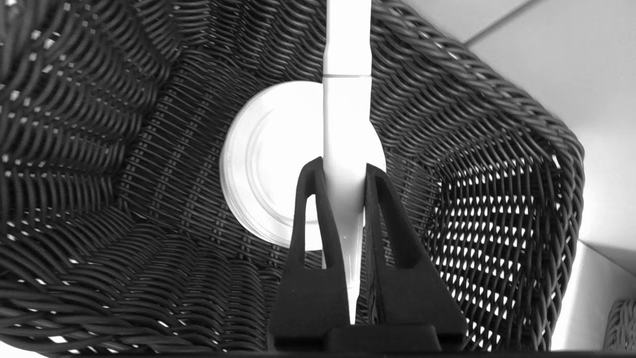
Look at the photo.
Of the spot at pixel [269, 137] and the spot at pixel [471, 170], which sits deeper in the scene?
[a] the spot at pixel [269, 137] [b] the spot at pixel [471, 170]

b

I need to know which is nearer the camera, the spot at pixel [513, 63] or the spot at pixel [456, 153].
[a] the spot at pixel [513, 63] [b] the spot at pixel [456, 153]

a

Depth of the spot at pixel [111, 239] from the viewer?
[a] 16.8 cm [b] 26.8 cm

a

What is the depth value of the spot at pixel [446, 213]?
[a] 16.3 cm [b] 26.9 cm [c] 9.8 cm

b

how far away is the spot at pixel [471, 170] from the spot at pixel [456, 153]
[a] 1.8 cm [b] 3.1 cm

a

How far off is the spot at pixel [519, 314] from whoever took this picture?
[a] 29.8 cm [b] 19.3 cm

b

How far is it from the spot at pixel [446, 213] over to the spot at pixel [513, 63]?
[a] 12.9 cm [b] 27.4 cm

a

